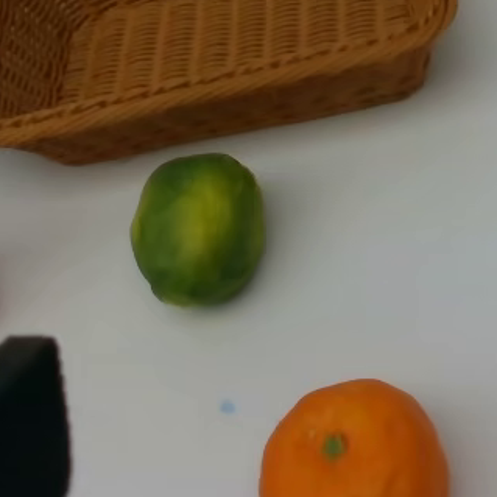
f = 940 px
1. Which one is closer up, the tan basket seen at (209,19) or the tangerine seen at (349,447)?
The tangerine.
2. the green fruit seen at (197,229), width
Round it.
Around 6 cm.
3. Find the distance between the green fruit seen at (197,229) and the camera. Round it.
Around 40 cm.
